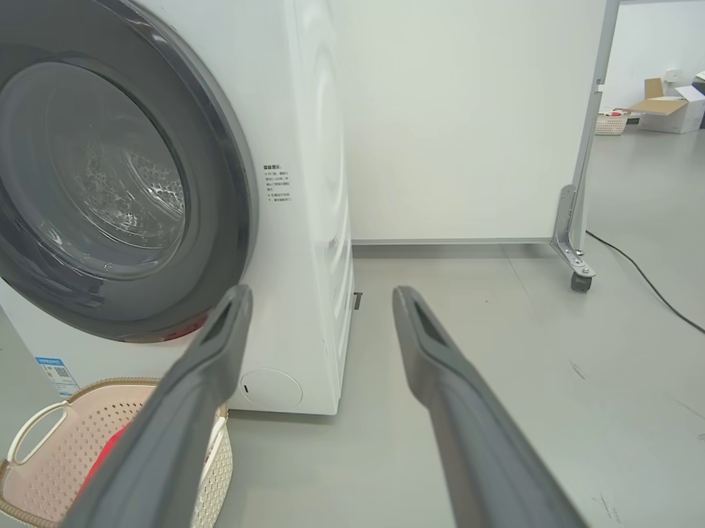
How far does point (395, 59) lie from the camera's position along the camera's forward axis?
3.038 ft

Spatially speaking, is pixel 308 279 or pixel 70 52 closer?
pixel 70 52

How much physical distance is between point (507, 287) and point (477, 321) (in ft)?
0.62

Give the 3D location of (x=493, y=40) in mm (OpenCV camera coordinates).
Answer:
(333, -536, 896)

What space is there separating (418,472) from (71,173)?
0.67 m

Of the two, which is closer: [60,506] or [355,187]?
[60,506]

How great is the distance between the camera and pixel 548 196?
1.10 metres

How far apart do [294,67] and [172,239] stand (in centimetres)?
26.9

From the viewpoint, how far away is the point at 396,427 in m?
0.66

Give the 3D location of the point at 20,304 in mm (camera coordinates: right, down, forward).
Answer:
(-592, 74, 564)

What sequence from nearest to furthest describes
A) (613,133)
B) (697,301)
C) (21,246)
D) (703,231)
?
1. (21,246)
2. (697,301)
3. (703,231)
4. (613,133)

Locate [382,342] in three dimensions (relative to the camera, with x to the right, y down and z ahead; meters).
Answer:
(0.064, 0.181, 0.861)

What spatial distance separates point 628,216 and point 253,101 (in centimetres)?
151.2

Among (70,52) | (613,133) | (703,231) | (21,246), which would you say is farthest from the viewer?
(613,133)

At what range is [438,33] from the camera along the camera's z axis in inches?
35.13

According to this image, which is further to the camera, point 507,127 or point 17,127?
point 507,127

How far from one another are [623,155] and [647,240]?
3.919ft

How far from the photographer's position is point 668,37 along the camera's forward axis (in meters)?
2.53

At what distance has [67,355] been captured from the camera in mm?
627

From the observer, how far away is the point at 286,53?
359mm

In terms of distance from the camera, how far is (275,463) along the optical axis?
0.59m

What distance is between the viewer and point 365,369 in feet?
2.55

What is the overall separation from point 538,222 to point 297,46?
0.98 meters
